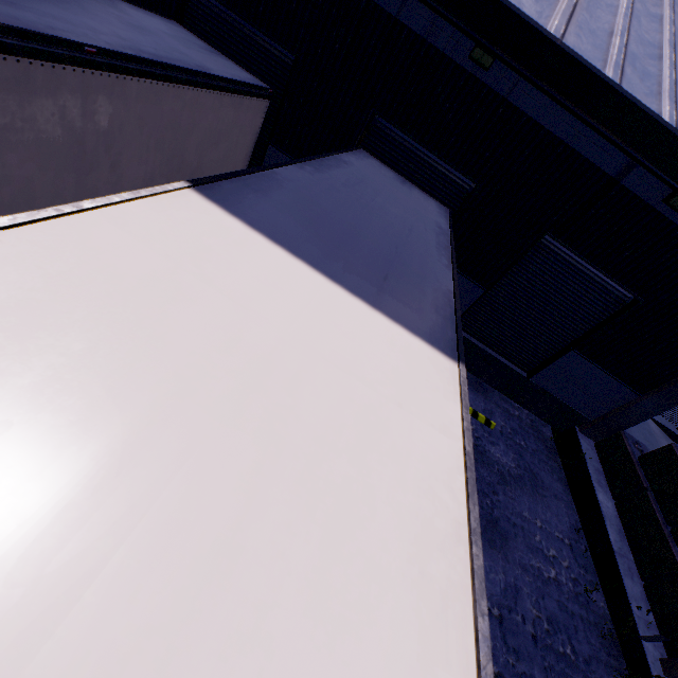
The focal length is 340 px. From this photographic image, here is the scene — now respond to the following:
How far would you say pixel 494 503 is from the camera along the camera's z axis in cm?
799

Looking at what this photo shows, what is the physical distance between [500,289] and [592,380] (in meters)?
3.96

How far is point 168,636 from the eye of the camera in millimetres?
911

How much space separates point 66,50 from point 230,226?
10.5ft

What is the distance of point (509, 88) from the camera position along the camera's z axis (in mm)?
6855

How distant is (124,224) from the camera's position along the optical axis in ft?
6.52

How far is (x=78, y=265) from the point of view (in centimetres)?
162

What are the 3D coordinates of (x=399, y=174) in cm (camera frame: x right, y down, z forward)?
(153, -415, 854)

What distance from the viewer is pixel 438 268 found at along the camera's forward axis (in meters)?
4.49

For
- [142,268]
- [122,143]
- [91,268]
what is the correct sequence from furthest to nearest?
[122,143]
[142,268]
[91,268]

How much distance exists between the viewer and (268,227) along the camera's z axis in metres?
2.88

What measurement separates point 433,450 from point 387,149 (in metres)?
8.29

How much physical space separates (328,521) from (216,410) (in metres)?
0.65

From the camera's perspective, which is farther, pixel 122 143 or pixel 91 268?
pixel 122 143

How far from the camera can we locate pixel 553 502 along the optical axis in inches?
359

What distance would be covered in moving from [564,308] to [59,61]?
10882 mm

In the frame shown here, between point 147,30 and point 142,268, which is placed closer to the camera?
point 142,268

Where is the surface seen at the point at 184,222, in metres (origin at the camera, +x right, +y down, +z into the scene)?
(-1.05, -0.79, 2.30)

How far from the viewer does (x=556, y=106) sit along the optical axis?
6797mm

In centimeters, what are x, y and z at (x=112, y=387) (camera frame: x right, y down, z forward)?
(-86, 18, 130)

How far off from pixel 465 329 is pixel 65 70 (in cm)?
1001

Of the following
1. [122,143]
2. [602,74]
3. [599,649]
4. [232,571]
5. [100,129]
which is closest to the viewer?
[232,571]

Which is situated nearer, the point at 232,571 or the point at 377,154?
the point at 232,571
